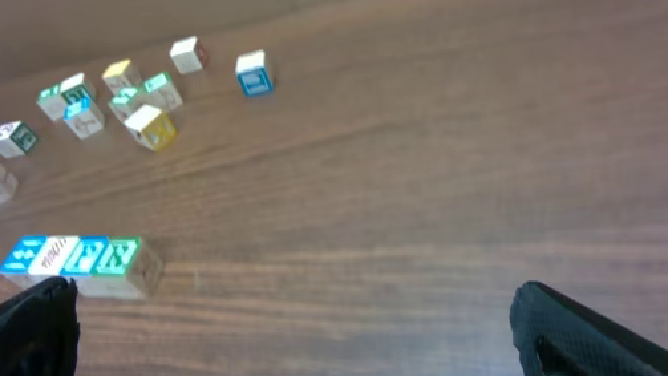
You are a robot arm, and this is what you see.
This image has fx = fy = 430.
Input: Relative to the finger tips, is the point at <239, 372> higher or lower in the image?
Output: lower
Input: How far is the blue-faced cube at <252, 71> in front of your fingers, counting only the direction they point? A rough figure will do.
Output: about 0.34 m
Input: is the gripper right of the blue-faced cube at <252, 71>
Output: yes
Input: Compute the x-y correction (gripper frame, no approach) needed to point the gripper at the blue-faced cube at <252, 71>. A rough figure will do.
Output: left by 0.06 m, down by 0.04 m
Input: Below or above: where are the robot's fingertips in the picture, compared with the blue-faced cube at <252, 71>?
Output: below
